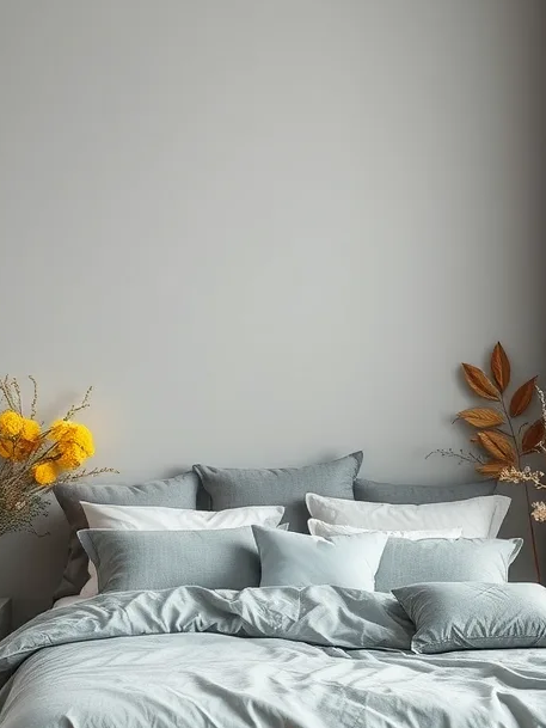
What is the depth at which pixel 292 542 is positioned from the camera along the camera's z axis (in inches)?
160

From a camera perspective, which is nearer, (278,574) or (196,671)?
(196,671)

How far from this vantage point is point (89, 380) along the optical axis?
16.4 feet

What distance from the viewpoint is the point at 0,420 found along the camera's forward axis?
479 cm

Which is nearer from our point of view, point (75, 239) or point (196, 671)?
point (196, 671)

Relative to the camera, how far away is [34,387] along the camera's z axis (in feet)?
16.3

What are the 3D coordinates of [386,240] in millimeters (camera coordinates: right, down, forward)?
(468, -507, 5075)

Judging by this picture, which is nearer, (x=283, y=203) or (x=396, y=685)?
(x=396, y=685)

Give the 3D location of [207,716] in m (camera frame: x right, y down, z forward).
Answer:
(-0.15, 0.78, 2.69)

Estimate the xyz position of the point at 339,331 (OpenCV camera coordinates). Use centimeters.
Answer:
(28, -13, 505)

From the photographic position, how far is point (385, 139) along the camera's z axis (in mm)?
5094

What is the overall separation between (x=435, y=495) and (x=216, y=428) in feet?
3.04

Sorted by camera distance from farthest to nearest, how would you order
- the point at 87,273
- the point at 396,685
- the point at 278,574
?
the point at 87,273
the point at 278,574
the point at 396,685

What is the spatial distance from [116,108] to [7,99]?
44cm

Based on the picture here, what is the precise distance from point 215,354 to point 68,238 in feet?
2.50

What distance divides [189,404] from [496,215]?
149 centimetres

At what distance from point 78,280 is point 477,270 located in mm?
1645

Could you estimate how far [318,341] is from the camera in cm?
504

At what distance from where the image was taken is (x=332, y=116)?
508cm

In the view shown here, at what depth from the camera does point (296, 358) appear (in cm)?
504

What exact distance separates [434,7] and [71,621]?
3001mm

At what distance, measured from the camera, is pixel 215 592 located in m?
3.68

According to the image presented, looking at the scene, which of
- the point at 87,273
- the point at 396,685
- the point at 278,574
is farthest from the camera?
the point at 87,273
